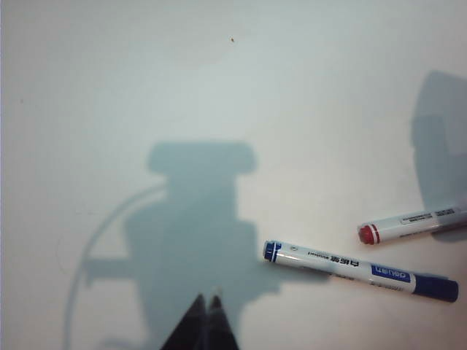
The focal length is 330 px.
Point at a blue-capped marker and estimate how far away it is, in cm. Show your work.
Pixel: (282, 253)
Opposite edges: (358, 280), (363, 261)
Size in the image = sqrt((363 - 358)^2 + (280 - 261)^2) = 20 px
Real size: about 1.5 cm
Depth = focal length * real size / size in the image = 330 * 1.5 / 20 = 24.8 cm
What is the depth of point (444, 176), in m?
0.267
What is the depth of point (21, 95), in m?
0.297
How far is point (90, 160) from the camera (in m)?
0.287
